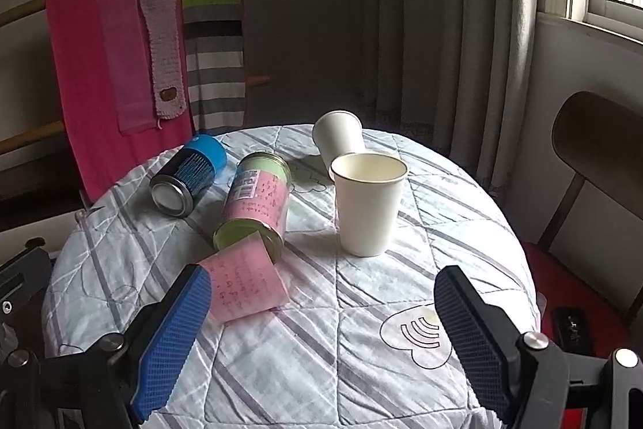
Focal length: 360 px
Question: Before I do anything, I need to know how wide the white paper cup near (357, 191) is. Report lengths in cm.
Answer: The estimated width of the white paper cup near (357, 191) is 5.9 cm.

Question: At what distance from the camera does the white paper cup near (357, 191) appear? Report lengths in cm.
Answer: Relative to the camera, the white paper cup near (357, 191) sits at a depth of 31.1 cm.

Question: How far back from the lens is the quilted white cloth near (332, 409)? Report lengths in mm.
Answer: Seen from the camera, the quilted white cloth near (332, 409) lies at a depth of 212 mm.

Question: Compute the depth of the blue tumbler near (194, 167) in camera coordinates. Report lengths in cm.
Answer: In camera coordinates, the blue tumbler near (194, 167) has a depth of 42.2 cm.

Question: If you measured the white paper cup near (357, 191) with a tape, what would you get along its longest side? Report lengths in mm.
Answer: The true length of the white paper cup near (357, 191), not its pixel size, is 105 mm.

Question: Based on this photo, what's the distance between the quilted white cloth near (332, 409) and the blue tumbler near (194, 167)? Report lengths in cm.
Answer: The real-world distance between the quilted white cloth near (332, 409) and the blue tumbler near (194, 167) is approximately 31.9 cm.

